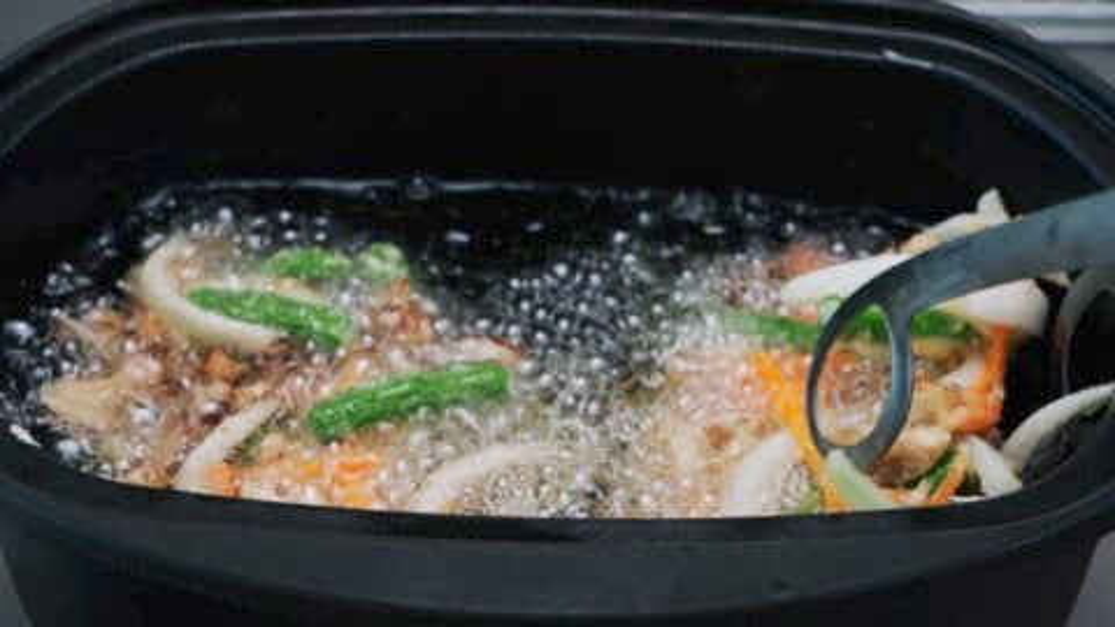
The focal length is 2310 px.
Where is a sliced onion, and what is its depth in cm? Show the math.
Location: (967, 307)
Endpoints: (790, 279), (1048, 310)
Size in pixels = sqrt((1048 - 790)**2 + (310 - 279)**2) = 260 px
Real size ~ 6.7 cm
Distance from the camera = focal length * real size / size in pixels = 2310 * 6.7 / 260 = 59.5 cm
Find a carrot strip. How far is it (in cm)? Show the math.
Location: (797, 423)
Endpoints: (765, 354), (839, 509)
Size in pixels = sqrt((839 - 765)**2 + (509 - 354)**2) = 172 px
Real size ~ 4.5 cm
Distance from the camera = focal length * real size / size in pixels = 2310 * 4.5 / 172 = 60.4 cm
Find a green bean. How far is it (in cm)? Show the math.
Location: (409, 398)
Endpoints: (310, 421), (509, 375)
Size in pixels = sqrt((509 - 310)**2 + (421 - 375)**2) = 204 px
Real size ~ 5.2 cm
Distance from the camera = focal length * real size / size in pixels = 2310 * 5.2 / 204 = 58.9 cm
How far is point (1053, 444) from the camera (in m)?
0.571
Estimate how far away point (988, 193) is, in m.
0.633
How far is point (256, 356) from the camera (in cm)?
60.8
